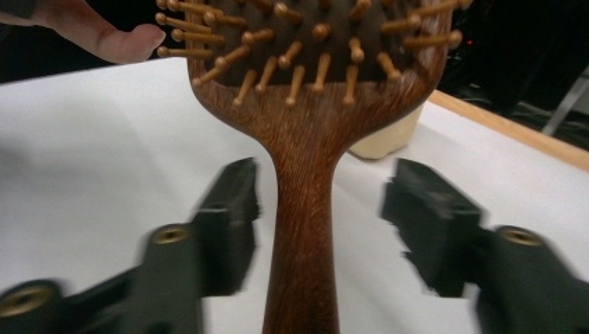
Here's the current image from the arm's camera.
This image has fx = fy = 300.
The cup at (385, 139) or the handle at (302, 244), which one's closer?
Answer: the handle
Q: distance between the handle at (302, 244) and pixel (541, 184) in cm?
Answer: 34.3 centimeters
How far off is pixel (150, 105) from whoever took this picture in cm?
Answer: 38.5 centimeters
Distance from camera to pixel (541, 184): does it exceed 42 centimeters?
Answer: no
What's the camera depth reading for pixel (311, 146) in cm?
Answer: 8.7 centimeters
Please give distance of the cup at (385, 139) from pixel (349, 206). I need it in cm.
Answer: 8.3 centimeters
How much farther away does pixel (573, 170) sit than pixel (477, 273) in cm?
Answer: 26.1 centimeters
